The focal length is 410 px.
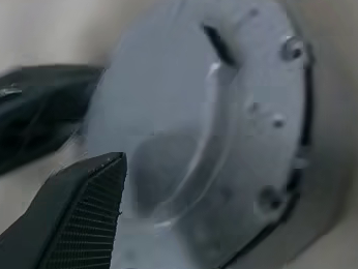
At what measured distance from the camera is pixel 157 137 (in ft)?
0.358

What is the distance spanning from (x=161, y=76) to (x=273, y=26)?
0.116 feet

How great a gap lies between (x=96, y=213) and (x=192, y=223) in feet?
0.081

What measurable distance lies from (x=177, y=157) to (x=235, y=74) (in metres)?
0.025

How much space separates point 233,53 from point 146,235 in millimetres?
51

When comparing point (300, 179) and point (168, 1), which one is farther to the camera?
point (168, 1)

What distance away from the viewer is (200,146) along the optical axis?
0.097 m

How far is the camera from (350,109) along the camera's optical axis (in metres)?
0.107

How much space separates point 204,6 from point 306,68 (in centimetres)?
3.6

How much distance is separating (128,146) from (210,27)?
41mm

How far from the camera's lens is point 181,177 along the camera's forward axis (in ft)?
0.328

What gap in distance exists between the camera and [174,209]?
10.2cm

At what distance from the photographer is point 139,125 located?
0.381 feet

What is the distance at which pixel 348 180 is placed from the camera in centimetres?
10.4

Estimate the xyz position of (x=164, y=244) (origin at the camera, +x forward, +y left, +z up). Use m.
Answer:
(0.103, 0.004, -0.027)

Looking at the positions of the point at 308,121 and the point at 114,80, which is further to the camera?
the point at 114,80

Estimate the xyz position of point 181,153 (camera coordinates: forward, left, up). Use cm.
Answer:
(10.1, -0.1, -0.5)

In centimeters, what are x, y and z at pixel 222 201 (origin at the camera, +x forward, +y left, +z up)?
(9.2, -1.0, -1.5)

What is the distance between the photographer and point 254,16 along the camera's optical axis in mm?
94

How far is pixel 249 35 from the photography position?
94mm
